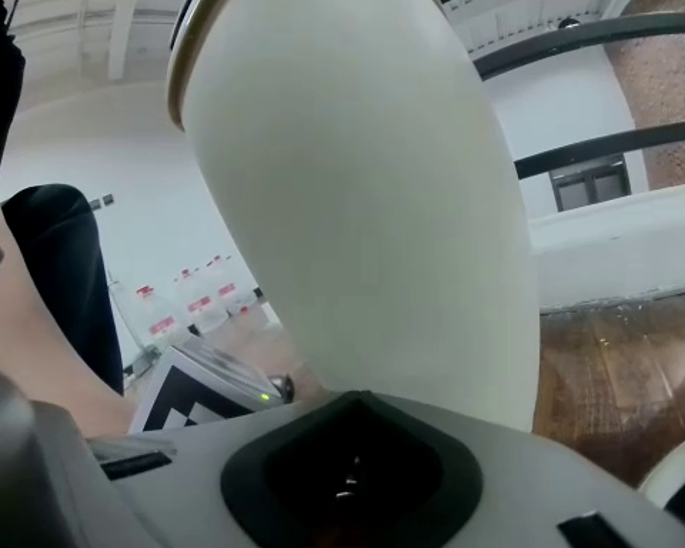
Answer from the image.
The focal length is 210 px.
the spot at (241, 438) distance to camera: 6.3 cm
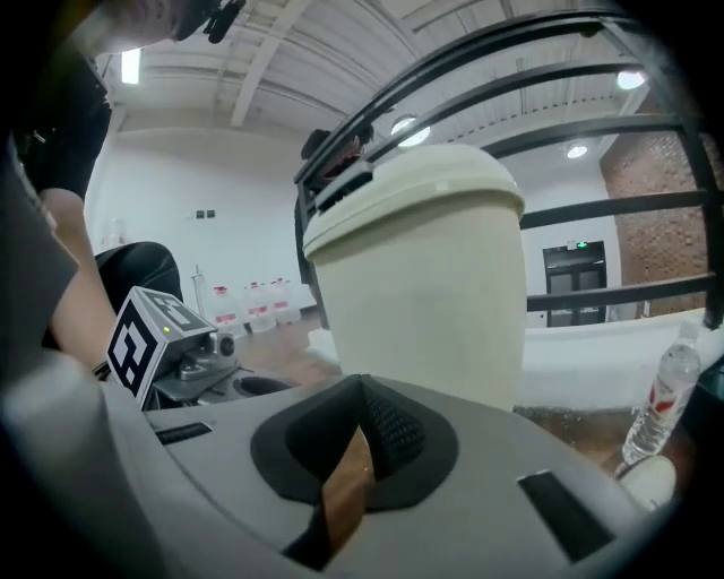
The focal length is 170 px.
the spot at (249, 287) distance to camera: 193.9 cm
